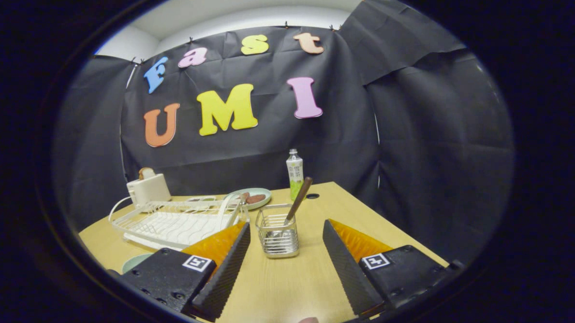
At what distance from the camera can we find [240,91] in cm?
80.3

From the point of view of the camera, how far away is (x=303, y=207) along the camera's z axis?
510mm

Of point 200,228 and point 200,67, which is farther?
point 200,67

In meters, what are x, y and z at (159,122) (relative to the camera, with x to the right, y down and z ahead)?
(-0.844, -0.295, 0.729)

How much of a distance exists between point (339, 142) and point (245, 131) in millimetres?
546

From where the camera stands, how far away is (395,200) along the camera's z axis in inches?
28.83

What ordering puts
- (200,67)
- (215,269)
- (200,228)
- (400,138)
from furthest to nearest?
1. (200,67)
2. (400,138)
3. (200,228)
4. (215,269)

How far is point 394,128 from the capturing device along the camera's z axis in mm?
686

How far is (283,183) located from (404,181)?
27.31 inches

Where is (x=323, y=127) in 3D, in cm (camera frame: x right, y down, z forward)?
(21.1, -22.6, 87.4)

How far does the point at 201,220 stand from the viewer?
408mm

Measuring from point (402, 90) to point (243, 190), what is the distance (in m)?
0.98

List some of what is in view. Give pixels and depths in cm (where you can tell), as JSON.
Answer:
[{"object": "brown-handled spoon", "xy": [299, 199]}, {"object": "drink bottle", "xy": [295, 173], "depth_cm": 55.9}, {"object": "wooden table", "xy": [282, 288]}, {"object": "white wire dish rack", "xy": [175, 221]}, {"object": "small wire basket", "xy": [277, 235]}, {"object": "white toaster", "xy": [149, 188]}]

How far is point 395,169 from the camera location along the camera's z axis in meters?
0.73

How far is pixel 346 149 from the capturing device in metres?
0.89

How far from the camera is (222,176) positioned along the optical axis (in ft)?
2.72

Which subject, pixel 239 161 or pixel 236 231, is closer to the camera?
pixel 236 231

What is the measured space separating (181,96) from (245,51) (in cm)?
55.4
